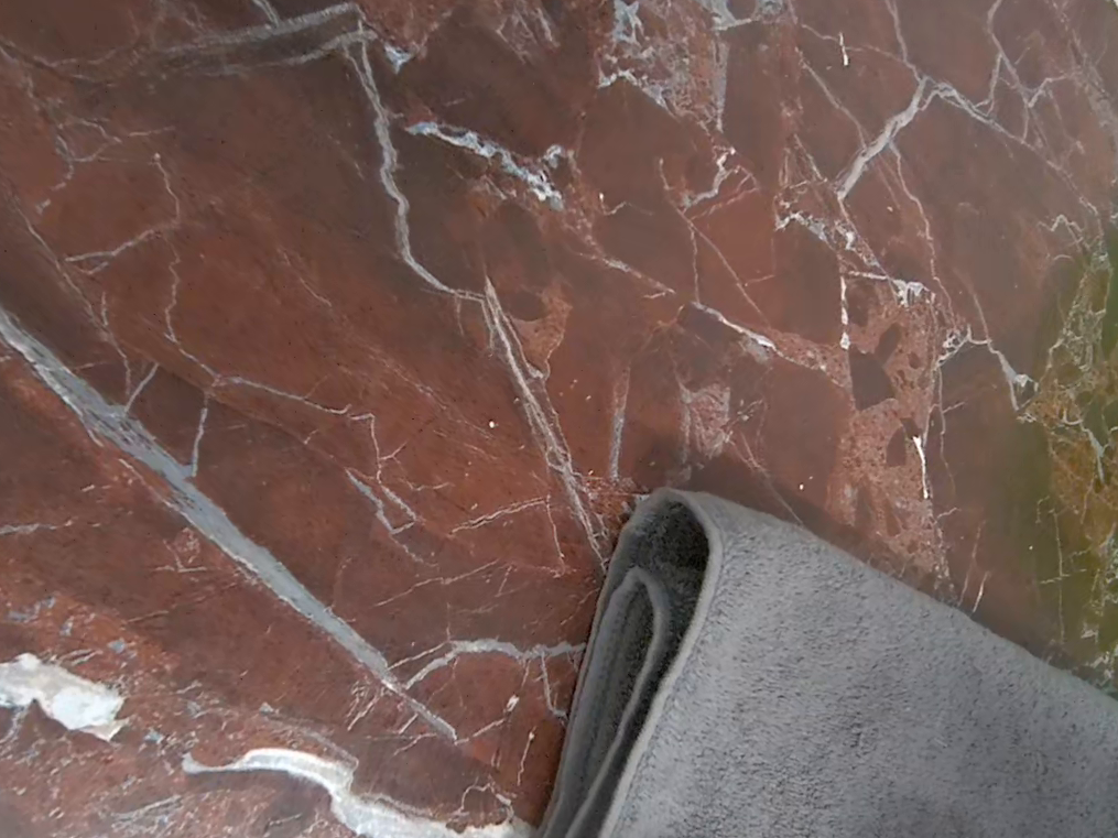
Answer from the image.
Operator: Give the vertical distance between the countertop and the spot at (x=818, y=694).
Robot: It's 2.8 cm up.
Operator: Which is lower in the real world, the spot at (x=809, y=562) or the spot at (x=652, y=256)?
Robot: It's the spot at (x=652, y=256).
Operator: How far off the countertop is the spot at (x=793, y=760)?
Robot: Its height is 2.7 cm.
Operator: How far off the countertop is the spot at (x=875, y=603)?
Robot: It's 3.1 cm up.
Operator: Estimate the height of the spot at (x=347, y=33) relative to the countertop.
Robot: It's 0.0 cm up.
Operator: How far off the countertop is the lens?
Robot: The camera is at 21.3 cm.
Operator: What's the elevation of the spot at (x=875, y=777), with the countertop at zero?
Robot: It's 2.9 cm up.
